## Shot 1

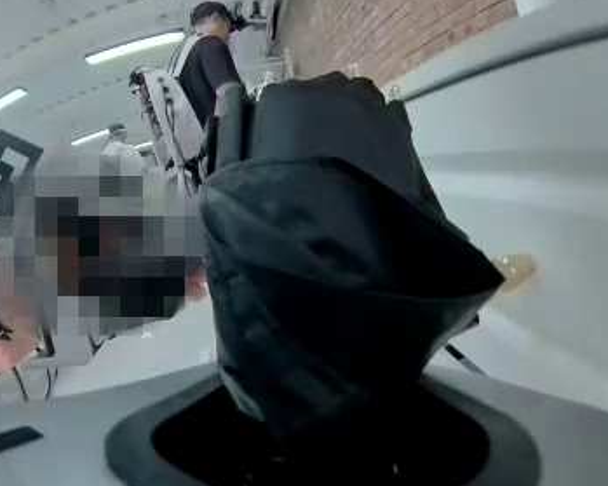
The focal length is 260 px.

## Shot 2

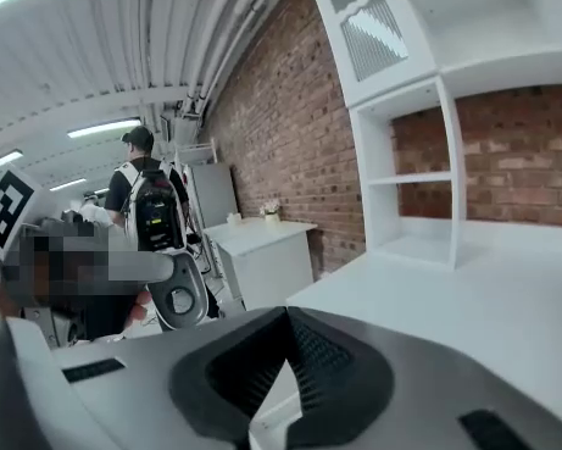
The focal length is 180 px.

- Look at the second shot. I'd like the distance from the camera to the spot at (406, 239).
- The spot at (406, 239) sits about 2.0 ft away.
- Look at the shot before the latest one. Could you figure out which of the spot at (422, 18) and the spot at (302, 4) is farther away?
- The more distant is the spot at (302, 4).
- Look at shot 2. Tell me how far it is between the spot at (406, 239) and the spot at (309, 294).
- approx 1.5 ft
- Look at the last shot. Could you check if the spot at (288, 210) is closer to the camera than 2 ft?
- no
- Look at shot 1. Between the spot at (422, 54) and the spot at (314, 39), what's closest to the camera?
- The spot at (422, 54) is closer.
